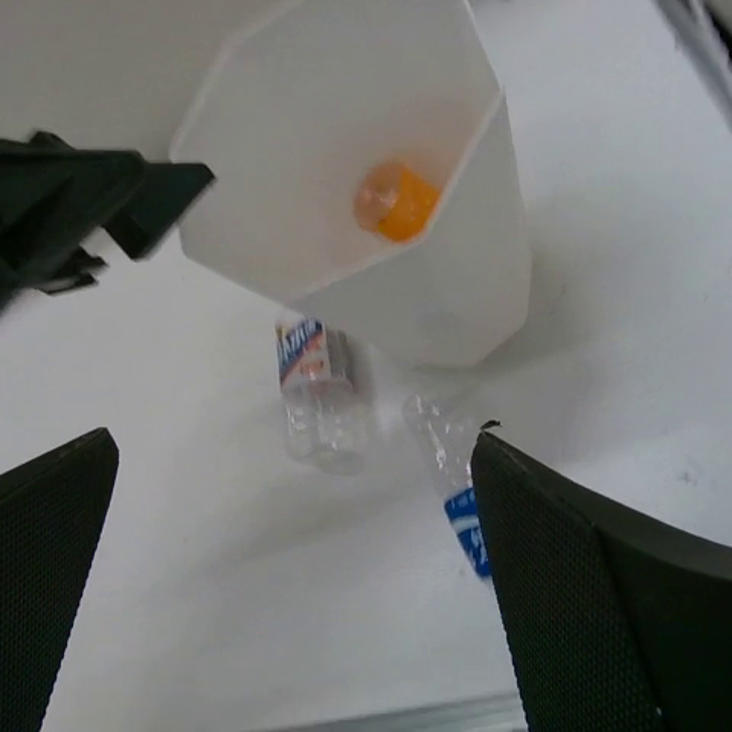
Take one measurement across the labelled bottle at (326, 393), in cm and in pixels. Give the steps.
True span ≈ 7.4 cm
Endpoints: (284, 397), (354, 391)
Span in the image = √((354 - 284)² + (397 - 391)²) = 70 px
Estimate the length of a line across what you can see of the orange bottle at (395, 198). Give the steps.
True span ≈ 6.5 cm
Endpoints: (379, 232), (410, 169)
Span in the image = √((410 - 379)² + (232 - 169)²) = 70 px
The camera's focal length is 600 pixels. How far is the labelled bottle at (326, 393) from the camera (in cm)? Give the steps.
Depth = focal length · true span / span in the image = 600 · 7.4 / 70 = 63.4 cm
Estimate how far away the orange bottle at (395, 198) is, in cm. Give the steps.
Depth = focal length · true span / span in the image = 600 · 6.5 / 70 = 55.7 cm
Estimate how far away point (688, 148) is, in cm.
52.2
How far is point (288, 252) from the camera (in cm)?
49.1
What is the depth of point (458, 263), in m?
0.348
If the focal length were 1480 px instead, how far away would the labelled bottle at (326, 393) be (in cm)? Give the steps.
Depth = focal length · true span / span in the image = 1480 · 7.4 / 70 = 156.5 cm
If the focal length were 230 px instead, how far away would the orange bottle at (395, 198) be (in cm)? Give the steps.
Depth = focal length · true span / span in the image = 230 · 6.5 / 70 = 21.4 cm
